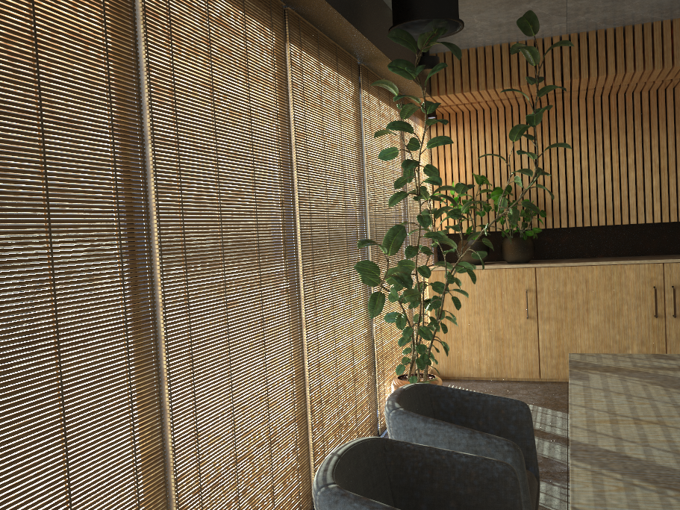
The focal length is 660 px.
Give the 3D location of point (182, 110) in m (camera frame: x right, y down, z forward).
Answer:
(-0.67, -0.61, 2.81)

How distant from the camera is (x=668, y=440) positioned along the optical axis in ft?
7.57

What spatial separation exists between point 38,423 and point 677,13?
614cm

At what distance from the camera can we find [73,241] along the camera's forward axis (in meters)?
2.15

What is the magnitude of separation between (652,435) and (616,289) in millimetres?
4791

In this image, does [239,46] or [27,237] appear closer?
[27,237]

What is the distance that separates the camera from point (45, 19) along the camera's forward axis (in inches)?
82.0

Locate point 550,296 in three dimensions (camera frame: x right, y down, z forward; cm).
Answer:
(224, 44, 705)

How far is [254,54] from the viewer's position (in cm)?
350

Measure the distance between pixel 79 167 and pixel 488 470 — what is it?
71.1 inches

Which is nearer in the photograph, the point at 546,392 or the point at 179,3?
the point at 179,3

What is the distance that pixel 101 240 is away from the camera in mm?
2284

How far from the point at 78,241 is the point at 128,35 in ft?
2.74

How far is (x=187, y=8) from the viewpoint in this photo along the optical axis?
2.88 meters

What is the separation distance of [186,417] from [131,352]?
475 millimetres

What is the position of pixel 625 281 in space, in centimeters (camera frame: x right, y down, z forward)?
(293, 27, 680)

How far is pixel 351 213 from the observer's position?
4.97 meters

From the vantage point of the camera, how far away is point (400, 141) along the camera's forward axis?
21.4ft

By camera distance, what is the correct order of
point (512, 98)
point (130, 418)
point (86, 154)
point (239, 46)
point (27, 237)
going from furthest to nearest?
point (512, 98) > point (239, 46) > point (130, 418) > point (86, 154) > point (27, 237)

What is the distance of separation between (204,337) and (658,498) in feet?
6.06

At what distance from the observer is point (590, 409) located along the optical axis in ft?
8.99

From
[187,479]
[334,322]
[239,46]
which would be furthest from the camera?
[334,322]

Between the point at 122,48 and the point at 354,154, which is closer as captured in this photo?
the point at 122,48
